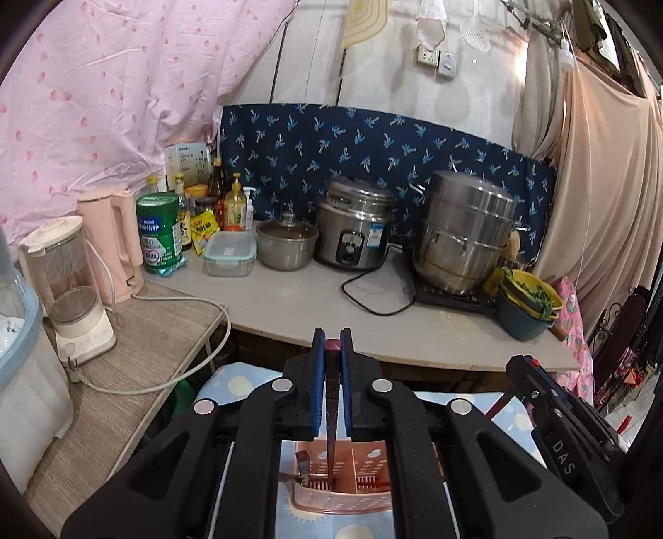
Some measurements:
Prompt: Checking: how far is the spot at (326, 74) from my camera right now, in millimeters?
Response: 838mm or so.

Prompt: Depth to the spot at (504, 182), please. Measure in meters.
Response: It's roughly 0.835m from the lens.

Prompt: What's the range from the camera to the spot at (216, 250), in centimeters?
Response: I'd estimate 64.6cm.

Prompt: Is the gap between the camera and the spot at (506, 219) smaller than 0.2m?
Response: No

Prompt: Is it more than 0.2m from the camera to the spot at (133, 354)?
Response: Yes

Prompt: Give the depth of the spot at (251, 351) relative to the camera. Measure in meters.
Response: Approximately 0.639m.

